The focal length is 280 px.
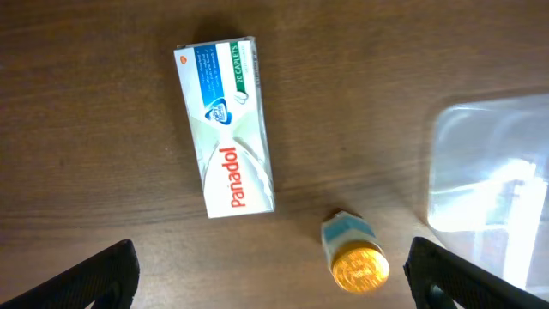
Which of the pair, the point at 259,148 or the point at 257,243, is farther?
the point at 257,243

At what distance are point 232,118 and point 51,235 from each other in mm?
202

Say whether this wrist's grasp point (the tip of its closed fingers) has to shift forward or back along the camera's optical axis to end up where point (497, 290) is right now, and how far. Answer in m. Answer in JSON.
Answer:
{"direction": "back", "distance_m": 0.035}

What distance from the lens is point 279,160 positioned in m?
0.227

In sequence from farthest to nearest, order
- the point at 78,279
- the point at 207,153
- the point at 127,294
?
the point at 207,153, the point at 127,294, the point at 78,279

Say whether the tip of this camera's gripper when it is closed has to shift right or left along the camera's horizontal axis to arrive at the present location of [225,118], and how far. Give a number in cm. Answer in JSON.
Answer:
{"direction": "left", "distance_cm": 3.2}

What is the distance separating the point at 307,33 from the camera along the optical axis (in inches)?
7.86

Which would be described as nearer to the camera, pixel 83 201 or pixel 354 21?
pixel 354 21

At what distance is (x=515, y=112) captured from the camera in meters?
0.218

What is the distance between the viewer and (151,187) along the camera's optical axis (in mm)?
232

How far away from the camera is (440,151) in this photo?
0.226m

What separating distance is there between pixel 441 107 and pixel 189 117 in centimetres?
19.0

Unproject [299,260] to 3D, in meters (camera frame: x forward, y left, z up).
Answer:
(0.254, -0.022, -0.096)

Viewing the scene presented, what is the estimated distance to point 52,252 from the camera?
24.8 cm

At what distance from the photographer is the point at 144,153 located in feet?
0.733

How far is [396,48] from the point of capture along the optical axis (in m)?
0.203

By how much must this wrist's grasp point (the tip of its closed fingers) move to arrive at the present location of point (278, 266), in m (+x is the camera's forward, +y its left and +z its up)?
(0.161, -0.004, -0.069)

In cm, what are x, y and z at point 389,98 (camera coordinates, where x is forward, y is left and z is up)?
(21.4, -8.8, 4.4)

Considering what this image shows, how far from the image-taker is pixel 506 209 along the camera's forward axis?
0.243m

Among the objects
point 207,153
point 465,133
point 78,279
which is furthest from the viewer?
point 465,133

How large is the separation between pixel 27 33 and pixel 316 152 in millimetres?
229

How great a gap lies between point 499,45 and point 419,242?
0.198 meters

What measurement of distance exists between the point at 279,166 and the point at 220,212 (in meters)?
0.059

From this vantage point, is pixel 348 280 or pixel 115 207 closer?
pixel 348 280

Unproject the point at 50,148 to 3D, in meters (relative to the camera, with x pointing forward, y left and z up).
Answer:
(0.221, 0.180, 0.005)

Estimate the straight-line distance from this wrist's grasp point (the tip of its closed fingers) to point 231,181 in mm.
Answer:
110

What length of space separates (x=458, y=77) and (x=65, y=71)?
0.968 ft
